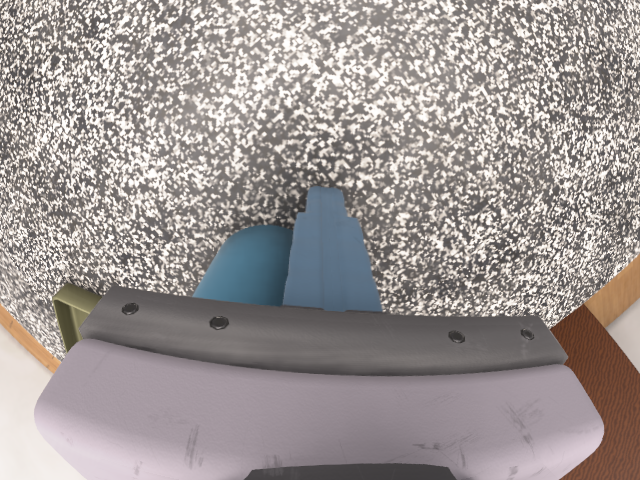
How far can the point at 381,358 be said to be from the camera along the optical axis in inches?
2.64

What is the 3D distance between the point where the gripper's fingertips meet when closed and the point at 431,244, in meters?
0.082

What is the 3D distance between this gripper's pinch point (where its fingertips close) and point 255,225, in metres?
0.048

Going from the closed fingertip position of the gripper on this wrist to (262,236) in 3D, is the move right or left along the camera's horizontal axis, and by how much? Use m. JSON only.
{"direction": "left", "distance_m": 0.038}

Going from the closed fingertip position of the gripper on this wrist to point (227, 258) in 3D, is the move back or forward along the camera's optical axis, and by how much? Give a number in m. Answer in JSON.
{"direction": "back", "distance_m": 0.030}

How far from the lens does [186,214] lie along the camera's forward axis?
21.0cm

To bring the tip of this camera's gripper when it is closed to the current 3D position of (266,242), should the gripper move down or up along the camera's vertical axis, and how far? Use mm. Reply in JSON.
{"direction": "down", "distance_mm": 24}

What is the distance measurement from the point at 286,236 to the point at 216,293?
2.73 inches

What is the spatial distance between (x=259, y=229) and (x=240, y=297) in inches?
2.88

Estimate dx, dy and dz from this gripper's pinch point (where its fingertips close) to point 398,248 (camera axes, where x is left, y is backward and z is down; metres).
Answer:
(-0.053, -0.015, 0.029)

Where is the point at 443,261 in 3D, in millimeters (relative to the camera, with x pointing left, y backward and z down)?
(-92, -228, 16)

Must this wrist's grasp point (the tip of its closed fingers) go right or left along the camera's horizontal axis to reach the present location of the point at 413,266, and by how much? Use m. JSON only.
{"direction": "right", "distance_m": 0.066}

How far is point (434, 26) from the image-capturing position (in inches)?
6.02

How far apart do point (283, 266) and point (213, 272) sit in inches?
1.53

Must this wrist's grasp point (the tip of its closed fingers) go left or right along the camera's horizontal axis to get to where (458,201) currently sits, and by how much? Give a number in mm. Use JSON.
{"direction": "right", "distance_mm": 92}

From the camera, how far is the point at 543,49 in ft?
0.500

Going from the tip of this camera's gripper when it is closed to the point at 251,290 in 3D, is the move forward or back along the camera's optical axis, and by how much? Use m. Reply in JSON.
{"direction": "back", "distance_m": 0.062}

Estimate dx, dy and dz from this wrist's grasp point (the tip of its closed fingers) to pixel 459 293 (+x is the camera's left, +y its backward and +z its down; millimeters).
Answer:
(-110, -35, 66)

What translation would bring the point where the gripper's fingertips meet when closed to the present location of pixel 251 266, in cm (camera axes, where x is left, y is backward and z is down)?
(3.8, 4.4, 3.6)

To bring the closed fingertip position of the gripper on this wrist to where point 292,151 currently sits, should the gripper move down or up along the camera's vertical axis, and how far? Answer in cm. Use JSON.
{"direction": "up", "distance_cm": 3.1}
